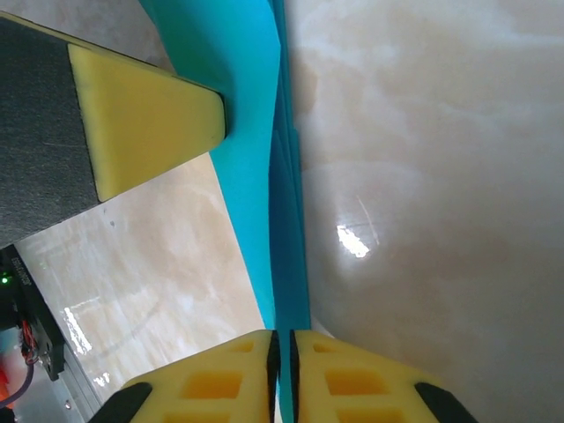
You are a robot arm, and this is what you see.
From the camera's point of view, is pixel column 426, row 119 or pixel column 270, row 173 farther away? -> Pixel column 270, row 173.
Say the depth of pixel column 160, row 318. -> About 172 millimeters.
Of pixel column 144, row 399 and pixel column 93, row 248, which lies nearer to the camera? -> Pixel column 144, row 399.
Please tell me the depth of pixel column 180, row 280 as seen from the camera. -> About 151 millimeters.
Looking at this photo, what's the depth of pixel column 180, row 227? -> About 142 millimeters.
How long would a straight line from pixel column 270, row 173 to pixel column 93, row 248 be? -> About 169 millimeters.
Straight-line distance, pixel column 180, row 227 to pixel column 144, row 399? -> About 88 millimeters.
